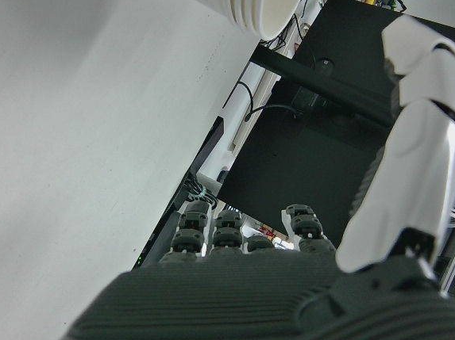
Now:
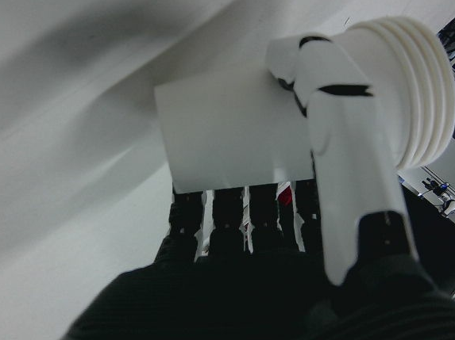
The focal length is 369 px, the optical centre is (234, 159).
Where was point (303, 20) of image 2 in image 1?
out of view
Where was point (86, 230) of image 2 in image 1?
[129, 38]
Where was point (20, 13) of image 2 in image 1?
out of view
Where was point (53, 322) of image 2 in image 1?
[131, 161]
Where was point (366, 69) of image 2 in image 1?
out of view
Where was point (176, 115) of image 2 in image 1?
out of view
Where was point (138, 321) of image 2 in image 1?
on the gripper
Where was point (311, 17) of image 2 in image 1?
out of view
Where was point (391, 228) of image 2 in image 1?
on the gripper
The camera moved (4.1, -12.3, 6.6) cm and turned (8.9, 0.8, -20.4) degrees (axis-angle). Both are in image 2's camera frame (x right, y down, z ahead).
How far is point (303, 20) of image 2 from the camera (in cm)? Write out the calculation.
Match in image 1: out of view, so can't triangulate
Estimated depth ≈ 24.6 cm
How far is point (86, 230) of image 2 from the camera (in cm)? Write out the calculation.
Match in image 1: (129, 38)
Lens distortion: small
Corrected for the turn = (129, 38) rotated by (-8.9, -0.8, 20.4) degrees = (165, 69)
Parallax in y = 69 - 230 = -161 px
Pixels from centre = 69 - 159 = -90 px
Depth = (focal length * move down - pixels from centre * move ahead) / parallax = (369 * (-12.3) - (-90) * 6.6) / (-161) = (-4538.7 - (-594)) / (-161) = -3944.7 / (-161) = 24.5 cm
